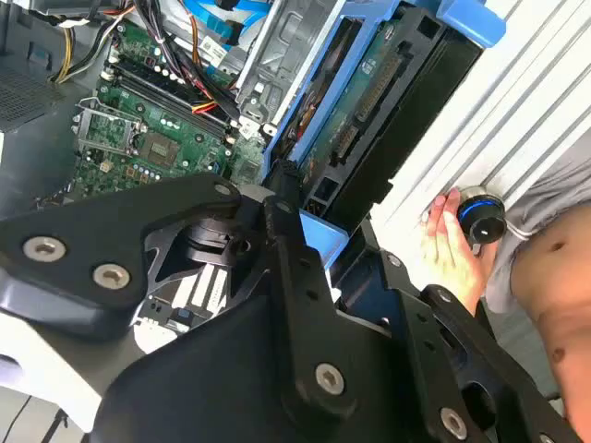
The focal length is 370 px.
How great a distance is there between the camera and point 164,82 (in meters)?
0.404

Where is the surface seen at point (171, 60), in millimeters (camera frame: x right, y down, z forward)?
(-117, -152, 347)

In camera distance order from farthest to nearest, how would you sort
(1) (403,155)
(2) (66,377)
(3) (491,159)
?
1. (3) (491,159)
2. (1) (403,155)
3. (2) (66,377)

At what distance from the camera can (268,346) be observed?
71mm

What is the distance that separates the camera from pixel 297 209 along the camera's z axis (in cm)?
12.3

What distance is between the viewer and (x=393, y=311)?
0.097 meters

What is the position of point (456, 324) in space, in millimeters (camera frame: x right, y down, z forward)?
(47, 30, 105)

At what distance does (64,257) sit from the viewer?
65 mm

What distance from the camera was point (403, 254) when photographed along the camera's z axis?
549 mm

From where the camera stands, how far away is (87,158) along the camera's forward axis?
0.455 meters

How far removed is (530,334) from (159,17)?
2.188 metres

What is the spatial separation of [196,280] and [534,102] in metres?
0.478

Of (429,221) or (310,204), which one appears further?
(429,221)

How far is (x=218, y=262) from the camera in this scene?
4.47 inches

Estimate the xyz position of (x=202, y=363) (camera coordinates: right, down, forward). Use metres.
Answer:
(-0.016, 0.024, 0.062)

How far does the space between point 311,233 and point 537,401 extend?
7.8 cm

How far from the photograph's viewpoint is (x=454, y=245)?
18.15 inches

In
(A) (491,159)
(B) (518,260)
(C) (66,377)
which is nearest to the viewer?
(C) (66,377)

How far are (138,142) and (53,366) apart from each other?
0.434 m

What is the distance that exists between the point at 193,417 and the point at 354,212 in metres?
0.093

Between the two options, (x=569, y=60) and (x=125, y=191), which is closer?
(x=125, y=191)

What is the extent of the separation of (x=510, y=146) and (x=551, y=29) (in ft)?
0.434
